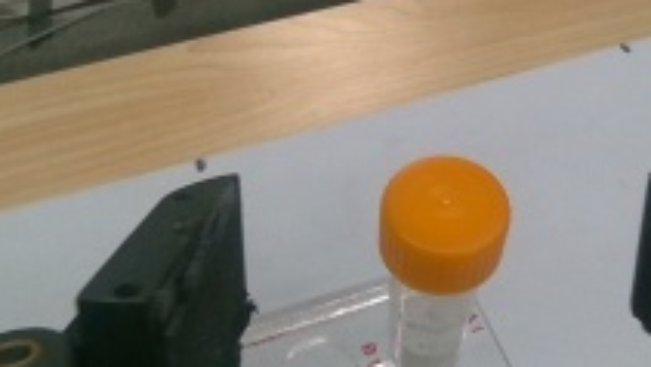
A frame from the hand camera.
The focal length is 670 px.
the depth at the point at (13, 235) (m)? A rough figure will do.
Somewhere near 0.26 m.
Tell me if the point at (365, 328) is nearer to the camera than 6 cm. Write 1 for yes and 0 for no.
0
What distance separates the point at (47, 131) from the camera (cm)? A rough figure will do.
It's 32 cm away.
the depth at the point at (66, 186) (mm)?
The point at (66, 186) sits about 301 mm away.
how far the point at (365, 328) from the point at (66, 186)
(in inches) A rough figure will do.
Looks like 8 in.
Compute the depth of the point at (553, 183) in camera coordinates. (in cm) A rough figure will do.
26 cm.
